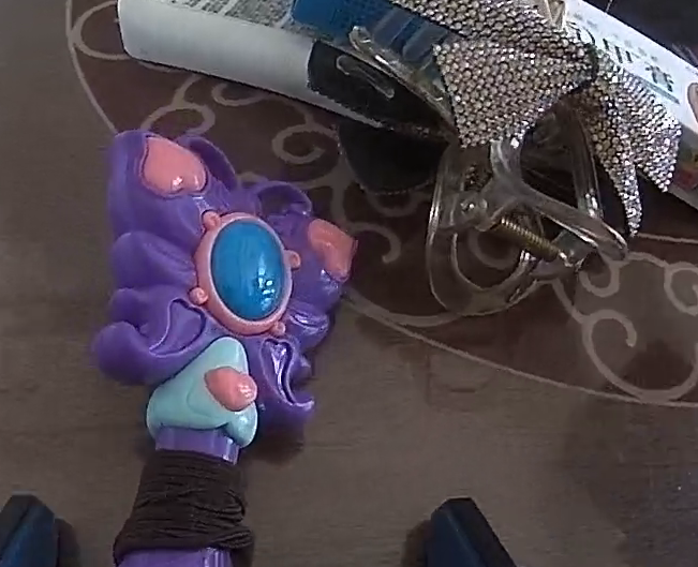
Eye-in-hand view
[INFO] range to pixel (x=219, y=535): 94 mm
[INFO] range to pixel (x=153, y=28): 168 mm
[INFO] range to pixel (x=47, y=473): 117 mm
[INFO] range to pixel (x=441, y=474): 130 mm
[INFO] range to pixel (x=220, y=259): 113 mm
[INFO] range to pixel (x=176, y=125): 169 mm
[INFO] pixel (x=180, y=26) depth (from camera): 167 mm
